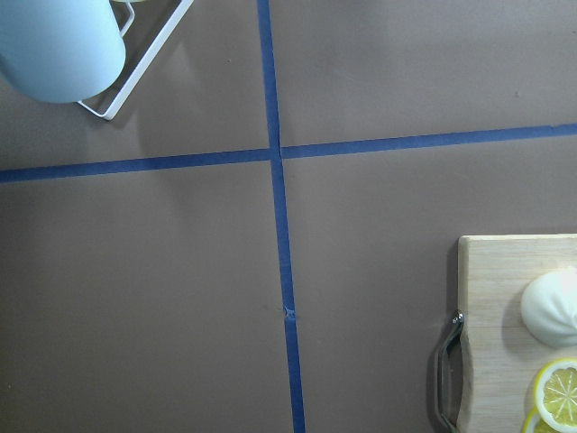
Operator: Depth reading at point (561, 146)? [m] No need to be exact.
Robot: 0.36 meters
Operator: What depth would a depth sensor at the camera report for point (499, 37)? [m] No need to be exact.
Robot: 0.35 meters
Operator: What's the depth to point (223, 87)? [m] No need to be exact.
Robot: 0.35 meters
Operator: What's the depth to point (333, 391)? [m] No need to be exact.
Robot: 0.36 meters
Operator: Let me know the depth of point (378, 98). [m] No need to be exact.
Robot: 0.35 meters
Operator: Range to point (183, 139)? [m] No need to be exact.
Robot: 0.35 meters
